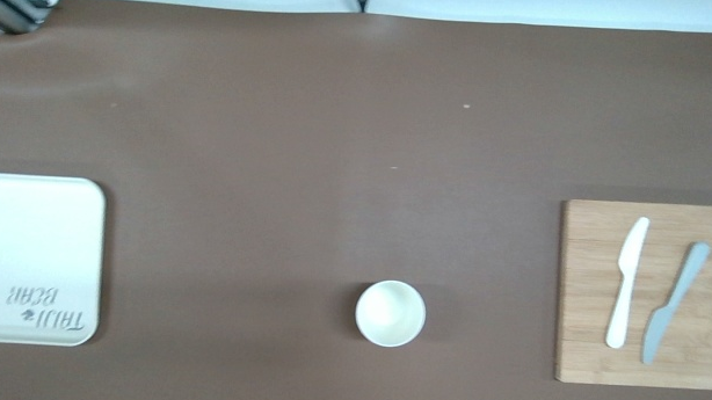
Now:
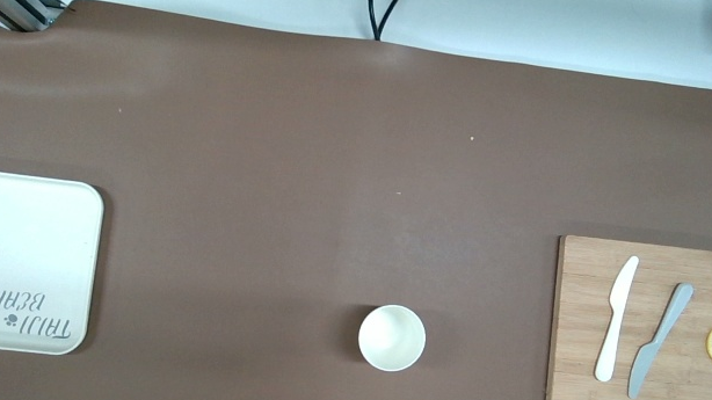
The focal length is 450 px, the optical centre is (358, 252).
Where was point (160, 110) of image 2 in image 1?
[152, 102]
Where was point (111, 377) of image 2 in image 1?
[125, 365]
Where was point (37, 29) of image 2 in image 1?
[27, 31]
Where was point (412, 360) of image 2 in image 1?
[412, 334]
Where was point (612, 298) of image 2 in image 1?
[622, 262]
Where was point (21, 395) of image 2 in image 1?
[43, 386]
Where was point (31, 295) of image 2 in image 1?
[45, 290]
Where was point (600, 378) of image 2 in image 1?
[611, 345]
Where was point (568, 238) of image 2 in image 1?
[573, 202]
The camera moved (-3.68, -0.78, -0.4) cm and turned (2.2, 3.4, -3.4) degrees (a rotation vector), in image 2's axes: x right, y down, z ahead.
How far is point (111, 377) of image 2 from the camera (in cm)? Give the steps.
Match in image 1: (125, 365)
Lens distortion: small
With the camera's turn undone = (125, 365) rotated by (-2.2, -3.4, 3.4) degrees = (80, 372)
Disparity in x = 80 - 111 = -31 px
Pixels from centre = 80 - 358 = -278 px
Depth = (focal length * move right - pixels from centre * move ahead) / disparity = (450 * (-3.68) - (-278) * (-0.4)) / (-31) = (-1656 - 111.2) / (-31) = -1767.2 / (-31) = 57.0 cm
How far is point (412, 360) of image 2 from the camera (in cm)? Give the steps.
Match in image 1: (412, 334)
Lens distortion: small
With the camera's turn undone = (412, 334) rotated by (-2.2, -3.4, 3.4) degrees = (380, 354)
Disparity in x = 380 - 412 = -32 px
Pixels from centre = 380 - 358 = 22 px
Depth = (focal length * move right - pixels from centre * move ahead) / disparity = (450 * (-3.68) - 22 * (-0.4)) / (-32) = (-1656 - (-8.8)) / (-32) = -1647.2 / (-32) = 51.5 cm
